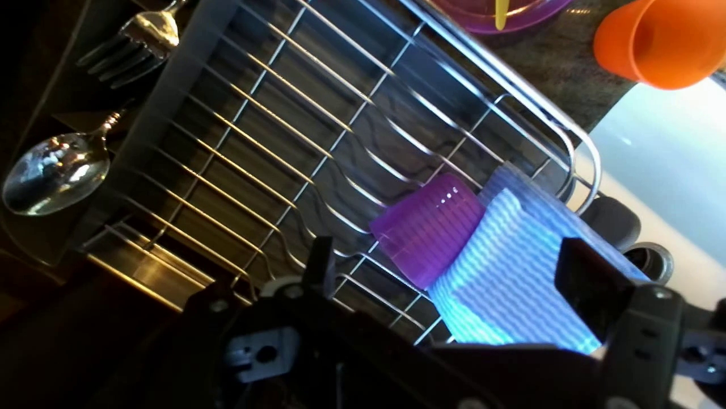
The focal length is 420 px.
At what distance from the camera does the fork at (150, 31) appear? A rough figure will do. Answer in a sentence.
I'd say 244 mm.
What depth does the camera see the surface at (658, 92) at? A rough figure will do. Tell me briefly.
Approximately 592 mm.
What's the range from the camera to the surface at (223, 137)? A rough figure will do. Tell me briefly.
378 mm.
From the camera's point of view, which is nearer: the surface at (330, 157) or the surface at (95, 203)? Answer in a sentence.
The surface at (95, 203) is nearer.
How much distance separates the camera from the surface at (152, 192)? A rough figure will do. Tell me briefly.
398 mm, roughly.
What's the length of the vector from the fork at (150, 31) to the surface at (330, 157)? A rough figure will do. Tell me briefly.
Straight line: 182 mm.
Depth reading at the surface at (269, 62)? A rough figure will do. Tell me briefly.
Somewhere near 358 mm.
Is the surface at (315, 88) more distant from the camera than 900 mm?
no
